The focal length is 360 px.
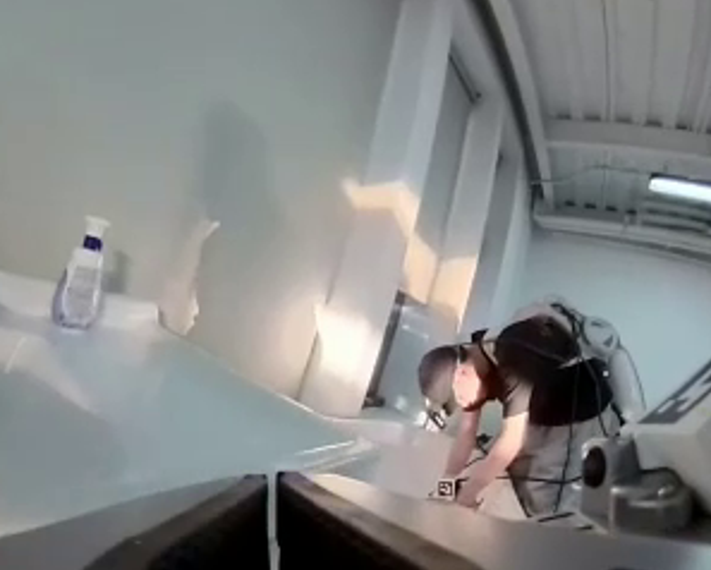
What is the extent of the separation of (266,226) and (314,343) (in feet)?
1.593

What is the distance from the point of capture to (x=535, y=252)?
3.809 m

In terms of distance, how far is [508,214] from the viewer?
9.255 feet

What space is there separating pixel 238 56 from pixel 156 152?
13.89 inches

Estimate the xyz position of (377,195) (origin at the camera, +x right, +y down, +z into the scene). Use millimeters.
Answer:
(83, -327, 1326)

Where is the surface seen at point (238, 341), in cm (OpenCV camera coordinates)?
(-32.5, 15.8, 96.5)

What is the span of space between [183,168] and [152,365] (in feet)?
1.765

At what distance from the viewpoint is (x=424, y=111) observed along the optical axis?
54.38 inches

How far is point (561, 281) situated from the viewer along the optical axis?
11.967 feet

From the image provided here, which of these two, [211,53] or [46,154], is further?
[211,53]

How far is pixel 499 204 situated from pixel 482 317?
895mm

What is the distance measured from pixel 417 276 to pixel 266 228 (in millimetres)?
1114

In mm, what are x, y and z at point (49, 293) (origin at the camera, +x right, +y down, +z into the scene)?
(-443, 6, 409)

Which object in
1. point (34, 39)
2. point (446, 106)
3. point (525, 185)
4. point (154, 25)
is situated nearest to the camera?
point (34, 39)

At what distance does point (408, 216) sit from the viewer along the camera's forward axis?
4.494ft

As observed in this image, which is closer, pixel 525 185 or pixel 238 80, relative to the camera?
pixel 238 80

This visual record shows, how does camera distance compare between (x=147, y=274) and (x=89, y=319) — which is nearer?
(x=89, y=319)

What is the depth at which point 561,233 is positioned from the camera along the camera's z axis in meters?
3.757

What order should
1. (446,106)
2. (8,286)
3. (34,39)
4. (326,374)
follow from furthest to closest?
(446,106), (326,374), (34,39), (8,286)

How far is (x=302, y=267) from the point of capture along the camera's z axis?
3.788ft

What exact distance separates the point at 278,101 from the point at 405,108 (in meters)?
0.584

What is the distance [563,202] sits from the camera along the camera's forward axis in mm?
3891

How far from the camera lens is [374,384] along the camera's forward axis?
2077mm
